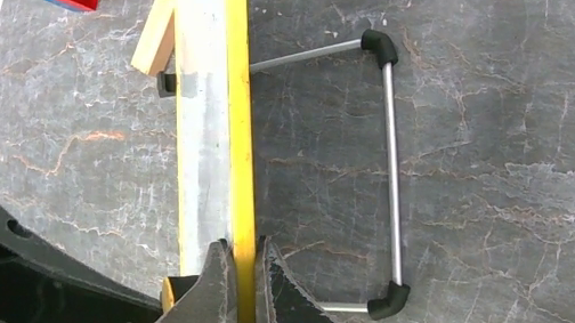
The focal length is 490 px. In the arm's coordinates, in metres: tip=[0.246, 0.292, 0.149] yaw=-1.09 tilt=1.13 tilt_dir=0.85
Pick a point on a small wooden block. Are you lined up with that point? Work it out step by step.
Small wooden block: at (155, 46)
Where the gripper would land, going straight down: (413, 253)
Error right in the picture ≈ -0.185 m
Error up in the picture ≈ 0.157 m
Picture right, in the arm's axes = (cos(yaw), sin(yaw)) = (cos(-1.09), sin(-1.09)) = (0.462, -0.887)
Picture up, in the arm's axes = (-sin(yaw), cos(yaw)) = (0.887, 0.462)
Move = error right × picture right + error up × picture up = -0.185 × (0.462, -0.887) + 0.157 × (0.887, 0.462) = (0.054, 0.237) m
New position = tip + move = (0.246, 0.292) + (0.054, 0.237) = (0.300, 0.529) m
Length of the move = √(0.054² + 0.237²) = 0.243 m
Lined up (within 0.02 m)? 0.243 ≥ 0.02, so no
